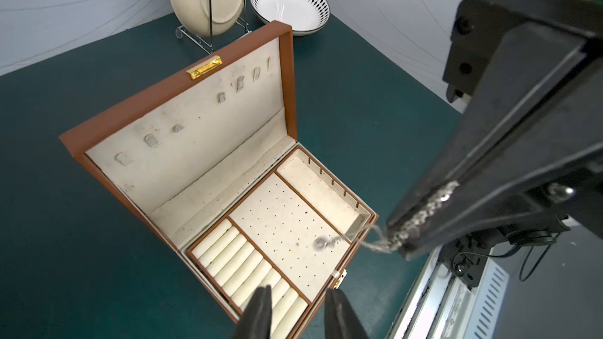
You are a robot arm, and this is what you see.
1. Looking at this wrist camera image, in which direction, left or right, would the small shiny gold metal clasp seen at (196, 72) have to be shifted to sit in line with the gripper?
Right.
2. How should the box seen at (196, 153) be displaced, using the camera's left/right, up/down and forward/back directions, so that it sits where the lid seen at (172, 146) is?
11 millimeters to the left, 6 millimeters up, 31 millimeters back.
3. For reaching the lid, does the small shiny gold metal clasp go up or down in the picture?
Down.
